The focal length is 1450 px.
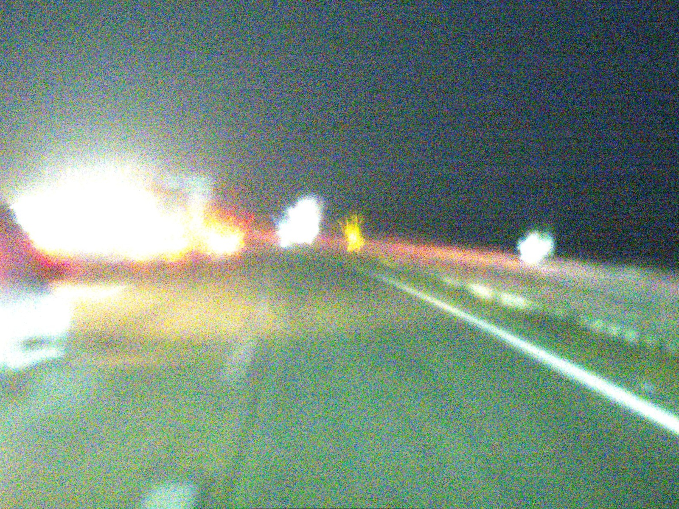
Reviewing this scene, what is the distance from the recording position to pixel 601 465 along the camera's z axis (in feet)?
31.1

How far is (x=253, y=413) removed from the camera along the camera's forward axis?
1177 centimetres

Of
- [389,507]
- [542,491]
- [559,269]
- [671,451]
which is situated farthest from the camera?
[559,269]

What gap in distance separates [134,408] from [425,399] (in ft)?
8.42

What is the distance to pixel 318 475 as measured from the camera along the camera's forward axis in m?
8.80

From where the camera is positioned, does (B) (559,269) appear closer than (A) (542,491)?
No

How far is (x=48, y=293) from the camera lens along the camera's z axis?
13233mm

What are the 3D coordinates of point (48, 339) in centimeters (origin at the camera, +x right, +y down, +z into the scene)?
(-265, 77, 1319)

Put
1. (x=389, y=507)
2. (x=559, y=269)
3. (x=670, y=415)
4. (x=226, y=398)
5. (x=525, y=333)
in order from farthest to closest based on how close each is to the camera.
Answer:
1. (x=559, y=269)
2. (x=525, y=333)
3. (x=226, y=398)
4. (x=670, y=415)
5. (x=389, y=507)

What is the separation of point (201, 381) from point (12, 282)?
2.74 metres

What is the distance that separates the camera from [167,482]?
335 inches

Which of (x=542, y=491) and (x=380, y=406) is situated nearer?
(x=542, y=491)

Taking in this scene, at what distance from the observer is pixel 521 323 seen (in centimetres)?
2373

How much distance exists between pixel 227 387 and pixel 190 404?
4.61ft

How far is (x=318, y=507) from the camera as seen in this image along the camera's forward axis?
7.83m

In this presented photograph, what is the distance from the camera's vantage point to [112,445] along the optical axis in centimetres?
1003

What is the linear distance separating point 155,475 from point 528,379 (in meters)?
6.77

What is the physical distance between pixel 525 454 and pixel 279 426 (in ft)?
6.58

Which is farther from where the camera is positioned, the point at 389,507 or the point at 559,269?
the point at 559,269

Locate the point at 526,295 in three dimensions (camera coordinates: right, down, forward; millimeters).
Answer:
(3503, 760, 27370)

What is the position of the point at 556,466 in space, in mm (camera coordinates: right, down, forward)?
(1396, 1357, 9384)

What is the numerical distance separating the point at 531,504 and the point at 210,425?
370 centimetres

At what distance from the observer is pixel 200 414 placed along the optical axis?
11679 millimetres
